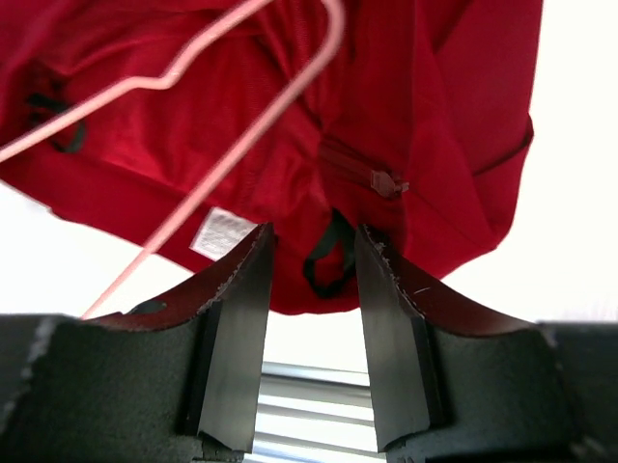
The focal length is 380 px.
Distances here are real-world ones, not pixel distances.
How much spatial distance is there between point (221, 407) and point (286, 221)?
151 mm

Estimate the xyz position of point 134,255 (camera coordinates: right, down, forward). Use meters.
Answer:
(-0.146, 0.018, 0.307)

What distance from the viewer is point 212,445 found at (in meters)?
0.080

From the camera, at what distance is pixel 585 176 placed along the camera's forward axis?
0.213 m

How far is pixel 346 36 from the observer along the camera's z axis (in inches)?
7.11

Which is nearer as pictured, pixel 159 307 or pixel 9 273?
pixel 159 307

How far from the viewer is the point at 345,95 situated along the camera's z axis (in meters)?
0.189

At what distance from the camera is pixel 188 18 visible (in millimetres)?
198

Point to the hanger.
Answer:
(237, 150)

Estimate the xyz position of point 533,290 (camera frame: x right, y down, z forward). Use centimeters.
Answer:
(13.7, 3.6, 23.2)

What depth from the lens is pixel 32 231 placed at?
13.17 inches

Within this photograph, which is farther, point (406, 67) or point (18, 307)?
point (18, 307)

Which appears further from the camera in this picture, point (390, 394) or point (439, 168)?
point (439, 168)

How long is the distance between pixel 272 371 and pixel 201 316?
245 millimetres

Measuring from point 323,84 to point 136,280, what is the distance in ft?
0.740

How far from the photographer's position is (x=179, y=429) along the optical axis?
0.209ft

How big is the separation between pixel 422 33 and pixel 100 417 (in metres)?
0.178

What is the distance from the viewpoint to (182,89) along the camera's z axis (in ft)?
0.717
